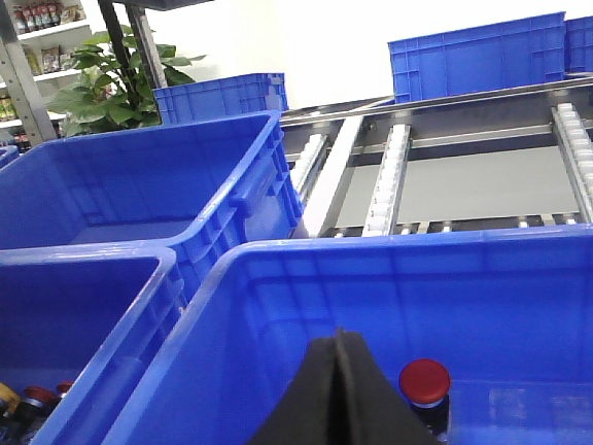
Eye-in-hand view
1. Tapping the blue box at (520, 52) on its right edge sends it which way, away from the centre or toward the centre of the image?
toward the centre
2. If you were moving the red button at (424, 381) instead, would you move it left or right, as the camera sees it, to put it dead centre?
left
